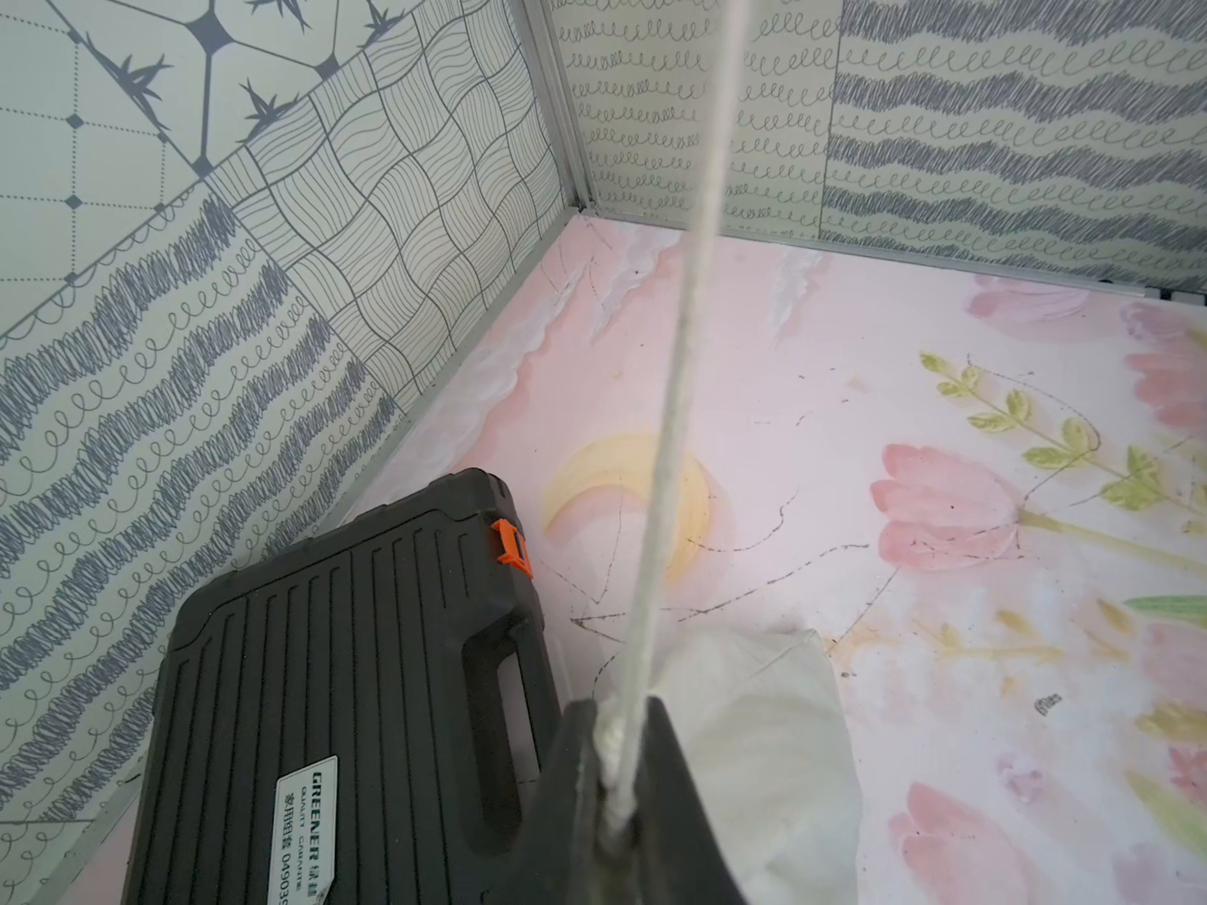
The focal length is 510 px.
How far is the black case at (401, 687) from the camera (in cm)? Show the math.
True size ≈ 29.1 cm
Opposite edges: (158, 687), (554, 687)
Apparent size = 554 - 158 = 396 px
Distance = focal length × true size / apparent size = 510 × 29.1 / 396 = 37.5 cm
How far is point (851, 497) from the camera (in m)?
0.410
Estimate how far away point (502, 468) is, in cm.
50.2
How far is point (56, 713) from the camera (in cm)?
38.1
